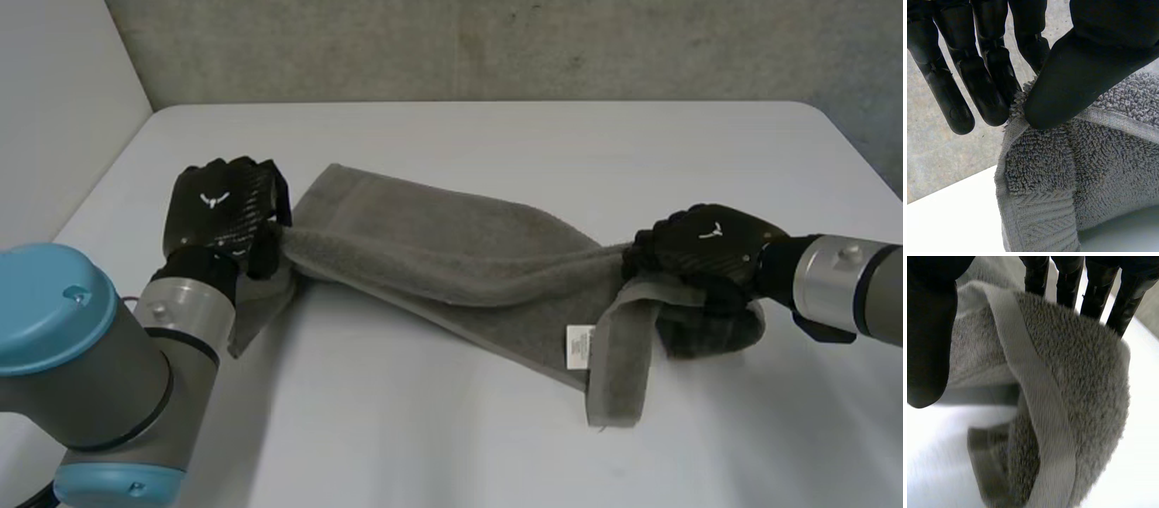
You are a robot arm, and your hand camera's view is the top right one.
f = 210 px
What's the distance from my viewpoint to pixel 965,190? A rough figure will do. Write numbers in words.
fifty-four centimetres

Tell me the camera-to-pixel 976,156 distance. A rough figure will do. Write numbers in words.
sixty-three centimetres

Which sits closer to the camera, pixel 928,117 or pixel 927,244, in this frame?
pixel 927,244

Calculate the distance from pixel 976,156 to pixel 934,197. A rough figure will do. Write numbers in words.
sixteen centimetres

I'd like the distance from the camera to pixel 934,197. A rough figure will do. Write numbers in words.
fifty-seven centimetres

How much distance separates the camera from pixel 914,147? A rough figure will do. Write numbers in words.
fifty-eight centimetres

